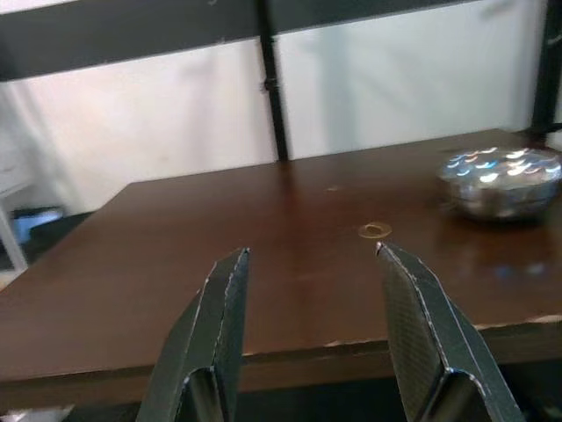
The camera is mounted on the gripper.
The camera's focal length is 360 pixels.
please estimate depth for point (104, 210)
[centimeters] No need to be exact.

about 79 centimeters

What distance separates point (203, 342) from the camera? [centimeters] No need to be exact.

about 7 centimeters

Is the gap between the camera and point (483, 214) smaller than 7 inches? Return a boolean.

false

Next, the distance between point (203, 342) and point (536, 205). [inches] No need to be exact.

about 19 inches

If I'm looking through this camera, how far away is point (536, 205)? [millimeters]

about 436 millimeters

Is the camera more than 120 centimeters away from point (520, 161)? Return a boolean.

false

